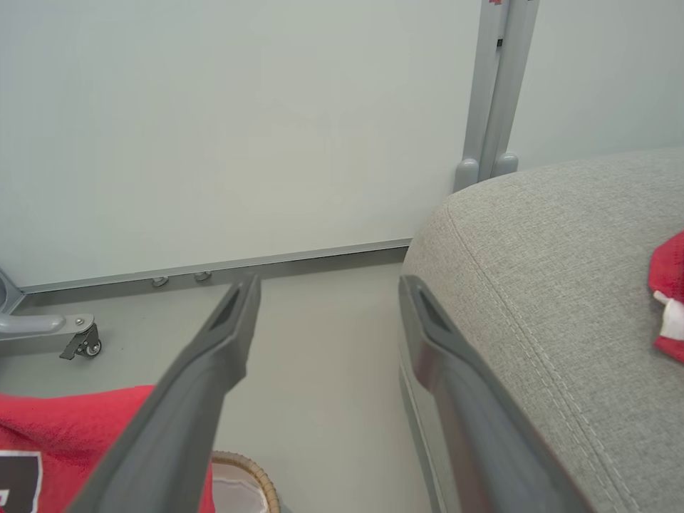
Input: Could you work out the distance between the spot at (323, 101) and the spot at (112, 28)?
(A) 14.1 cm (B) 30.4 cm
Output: (B) 30.4 cm
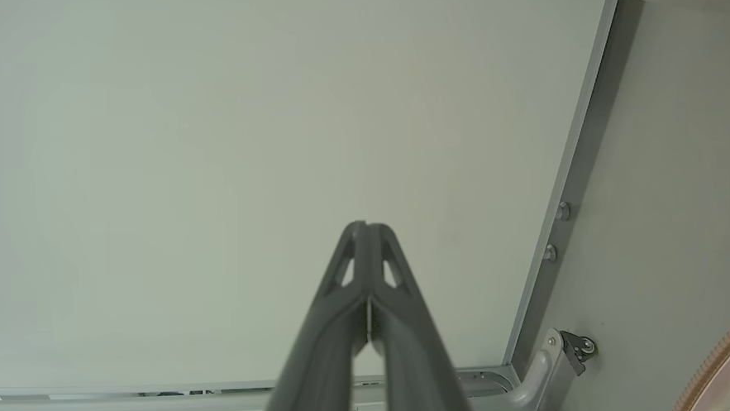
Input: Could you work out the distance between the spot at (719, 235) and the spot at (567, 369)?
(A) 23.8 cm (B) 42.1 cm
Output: (B) 42.1 cm
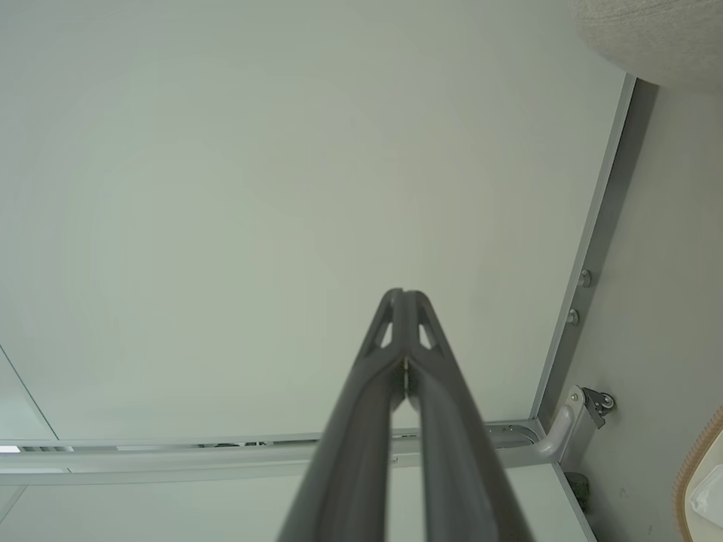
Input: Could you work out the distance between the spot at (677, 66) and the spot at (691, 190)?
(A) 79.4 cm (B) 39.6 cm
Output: (B) 39.6 cm
